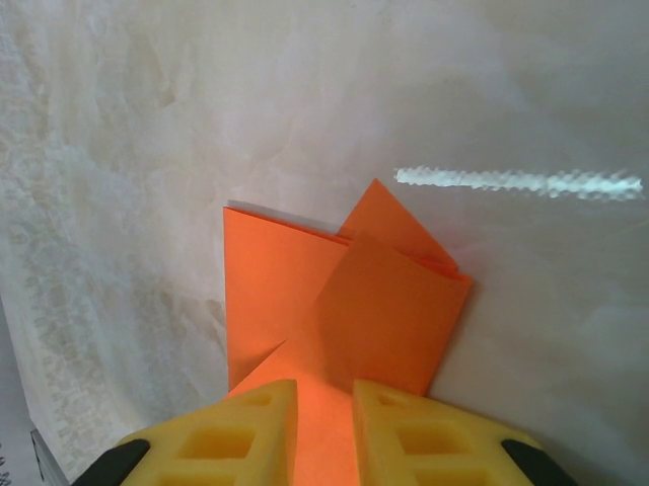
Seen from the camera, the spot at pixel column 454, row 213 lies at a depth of 2.7 inches.
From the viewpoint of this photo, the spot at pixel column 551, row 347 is 2.5 inches away.
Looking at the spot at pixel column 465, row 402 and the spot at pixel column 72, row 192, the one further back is the spot at pixel column 72, row 192.
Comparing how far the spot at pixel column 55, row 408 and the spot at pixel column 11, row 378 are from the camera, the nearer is the spot at pixel column 55, row 408.
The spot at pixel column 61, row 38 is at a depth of 6.9 inches.
